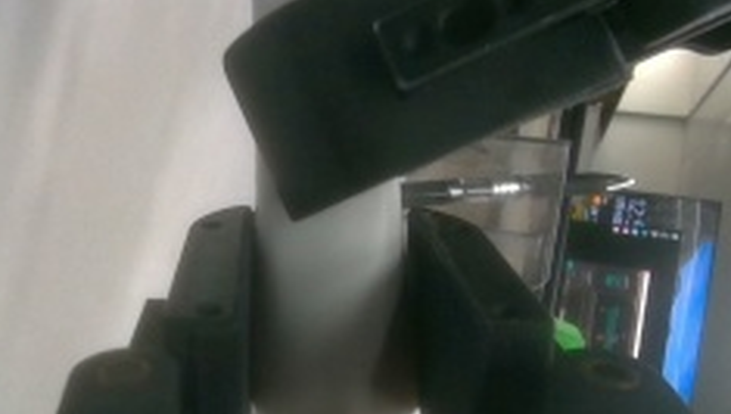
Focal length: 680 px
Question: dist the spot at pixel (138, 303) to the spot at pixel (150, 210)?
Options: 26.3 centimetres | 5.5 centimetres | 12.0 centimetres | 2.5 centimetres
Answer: 2.5 centimetres

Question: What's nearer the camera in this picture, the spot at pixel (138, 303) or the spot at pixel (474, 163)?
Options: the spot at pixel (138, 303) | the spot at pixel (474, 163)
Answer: the spot at pixel (138, 303)

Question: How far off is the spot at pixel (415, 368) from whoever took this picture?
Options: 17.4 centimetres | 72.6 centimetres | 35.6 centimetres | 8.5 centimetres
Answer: 8.5 centimetres

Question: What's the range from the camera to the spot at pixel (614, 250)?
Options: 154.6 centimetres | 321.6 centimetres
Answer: 154.6 centimetres

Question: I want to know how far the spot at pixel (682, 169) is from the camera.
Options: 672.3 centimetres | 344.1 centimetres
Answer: 344.1 centimetres

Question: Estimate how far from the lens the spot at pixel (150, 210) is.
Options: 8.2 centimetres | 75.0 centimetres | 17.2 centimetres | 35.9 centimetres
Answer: 17.2 centimetres

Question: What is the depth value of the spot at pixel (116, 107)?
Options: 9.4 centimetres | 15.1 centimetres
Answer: 15.1 centimetres

